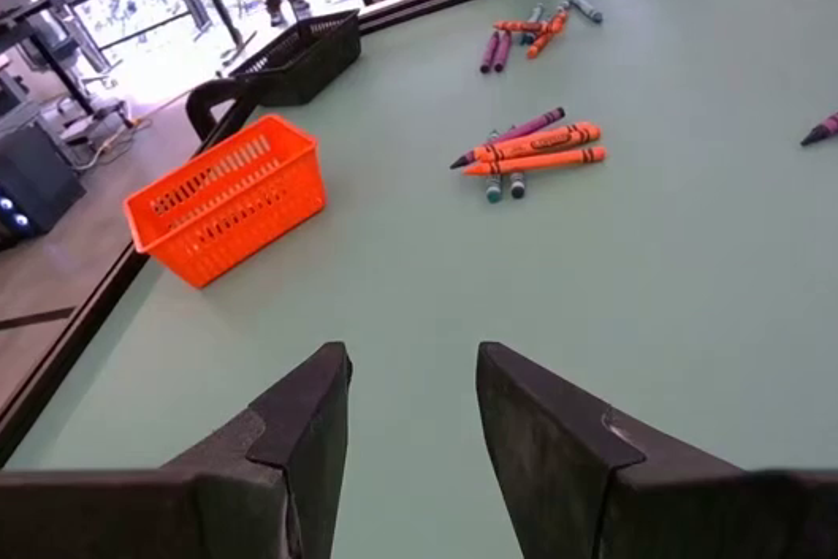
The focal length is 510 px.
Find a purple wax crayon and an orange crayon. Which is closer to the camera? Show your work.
Purple wax crayon: at (495, 37), depth ≈ 52.7 cm
Orange crayon: at (552, 140), depth ≈ 35.9 cm
Compare the depths: 35.9 < 52.7
Closer to the camera: orange crayon
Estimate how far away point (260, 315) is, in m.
0.360
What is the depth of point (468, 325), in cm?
28.2
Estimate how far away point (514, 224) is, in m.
0.330
